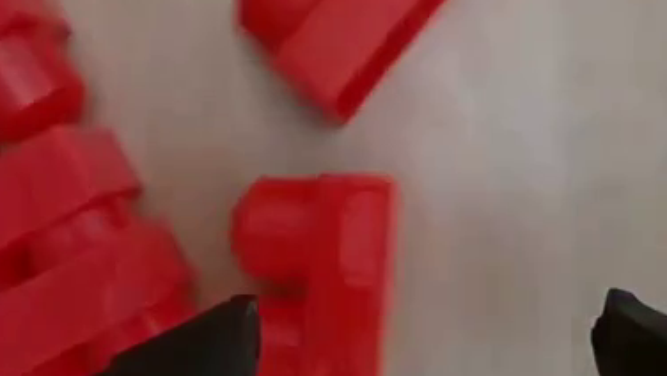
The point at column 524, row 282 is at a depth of 0.164 metres.
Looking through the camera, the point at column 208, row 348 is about 0.080 metres away.
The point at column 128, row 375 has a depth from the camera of 0.070 metres.
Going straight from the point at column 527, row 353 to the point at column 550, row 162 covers 0.057 metres.
